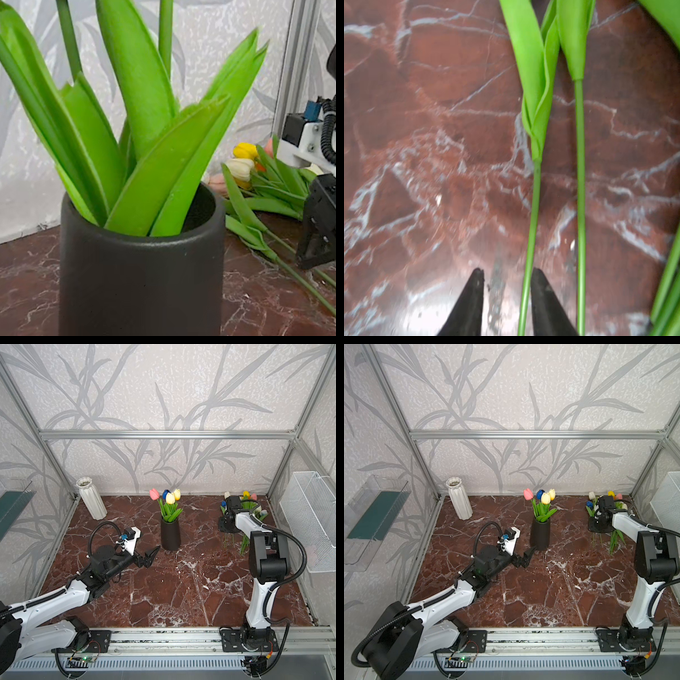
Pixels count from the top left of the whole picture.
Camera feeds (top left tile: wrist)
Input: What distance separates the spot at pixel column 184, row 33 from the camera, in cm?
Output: 68.5 cm
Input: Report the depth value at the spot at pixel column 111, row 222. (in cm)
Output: 18.4 cm
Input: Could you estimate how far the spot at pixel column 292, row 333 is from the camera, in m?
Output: 0.426 m
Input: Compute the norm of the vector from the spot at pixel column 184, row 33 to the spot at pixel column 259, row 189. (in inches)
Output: 9.3 in
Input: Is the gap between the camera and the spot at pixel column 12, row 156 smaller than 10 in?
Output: No
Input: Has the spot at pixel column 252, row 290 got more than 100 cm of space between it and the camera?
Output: No
